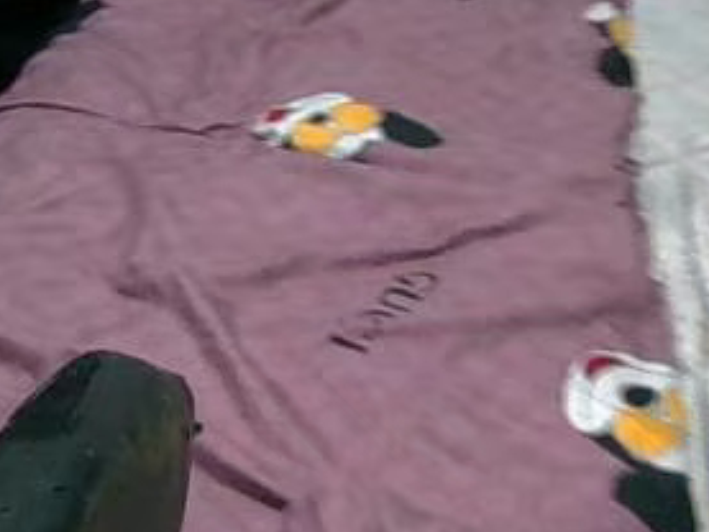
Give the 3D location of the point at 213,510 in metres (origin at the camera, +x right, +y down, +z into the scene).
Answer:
(-0.067, 0.117, 0.497)

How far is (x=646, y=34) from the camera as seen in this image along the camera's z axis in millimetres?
1015

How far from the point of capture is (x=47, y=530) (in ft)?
0.219

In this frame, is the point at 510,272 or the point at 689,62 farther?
the point at 689,62

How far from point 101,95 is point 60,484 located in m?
0.769

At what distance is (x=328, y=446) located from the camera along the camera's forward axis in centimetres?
53.4

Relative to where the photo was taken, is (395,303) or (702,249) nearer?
(395,303)

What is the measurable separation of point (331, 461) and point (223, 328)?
0.111m

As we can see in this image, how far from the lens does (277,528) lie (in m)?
0.489

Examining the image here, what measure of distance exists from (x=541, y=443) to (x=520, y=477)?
29 mm

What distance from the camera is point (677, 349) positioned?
0.651m

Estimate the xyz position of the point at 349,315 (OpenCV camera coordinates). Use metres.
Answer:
(-0.003, 0.030, 0.616)

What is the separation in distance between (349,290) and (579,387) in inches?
5.92

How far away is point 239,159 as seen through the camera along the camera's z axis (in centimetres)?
74.3

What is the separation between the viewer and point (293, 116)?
2.604ft

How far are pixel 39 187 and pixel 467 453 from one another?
0.347 meters

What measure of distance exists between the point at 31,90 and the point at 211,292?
30.1cm

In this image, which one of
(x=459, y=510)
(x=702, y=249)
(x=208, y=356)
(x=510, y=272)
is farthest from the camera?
(x=702, y=249)

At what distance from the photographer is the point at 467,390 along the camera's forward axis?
57.5 centimetres

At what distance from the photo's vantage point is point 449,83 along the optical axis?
853mm

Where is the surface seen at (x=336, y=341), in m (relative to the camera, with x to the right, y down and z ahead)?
(-0.010, 0.044, 0.598)

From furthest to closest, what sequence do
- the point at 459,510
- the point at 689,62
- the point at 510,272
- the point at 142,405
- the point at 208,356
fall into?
the point at 689,62 → the point at 510,272 → the point at 208,356 → the point at 459,510 → the point at 142,405

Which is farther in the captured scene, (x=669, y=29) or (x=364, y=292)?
(x=669, y=29)
